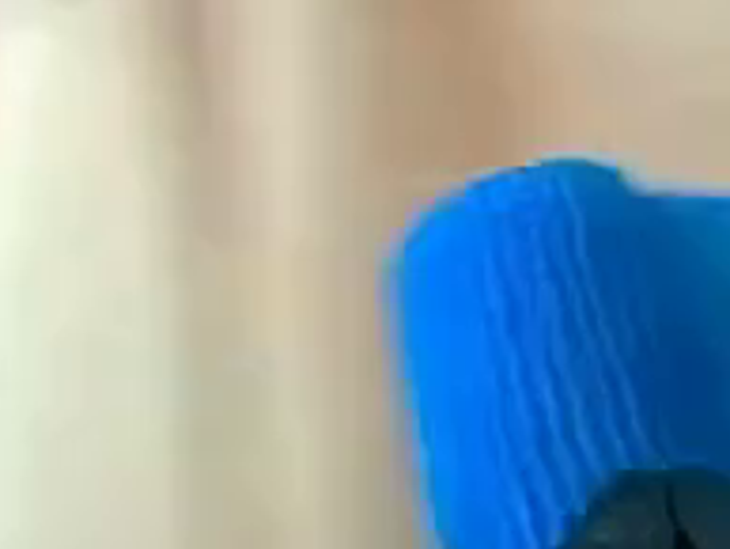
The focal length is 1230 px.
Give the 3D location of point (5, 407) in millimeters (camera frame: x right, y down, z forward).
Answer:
(-38, 14, 138)

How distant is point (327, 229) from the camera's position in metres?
0.139

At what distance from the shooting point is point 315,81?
150 mm

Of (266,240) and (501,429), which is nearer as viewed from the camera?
(501,429)

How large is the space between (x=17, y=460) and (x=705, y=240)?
76 millimetres

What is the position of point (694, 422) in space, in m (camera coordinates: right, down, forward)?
(0.031, 0.014, 0.114)

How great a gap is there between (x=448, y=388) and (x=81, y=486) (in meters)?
0.041

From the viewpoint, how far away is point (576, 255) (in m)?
0.121

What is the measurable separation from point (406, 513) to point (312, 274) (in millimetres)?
30

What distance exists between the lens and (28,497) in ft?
0.431

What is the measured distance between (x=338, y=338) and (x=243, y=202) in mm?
22

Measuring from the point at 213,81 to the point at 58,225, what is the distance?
25 mm

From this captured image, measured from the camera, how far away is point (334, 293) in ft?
0.443

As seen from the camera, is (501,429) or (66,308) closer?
(501,429)

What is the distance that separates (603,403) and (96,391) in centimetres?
5.5

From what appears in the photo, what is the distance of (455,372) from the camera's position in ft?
0.388

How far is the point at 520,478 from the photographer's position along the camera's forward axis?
11.1 centimetres

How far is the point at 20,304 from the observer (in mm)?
144

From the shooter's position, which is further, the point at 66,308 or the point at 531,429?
the point at 66,308

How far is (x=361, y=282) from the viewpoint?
0.135 metres

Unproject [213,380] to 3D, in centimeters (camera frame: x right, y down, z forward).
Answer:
(-1.6, 1.1, 13.3)
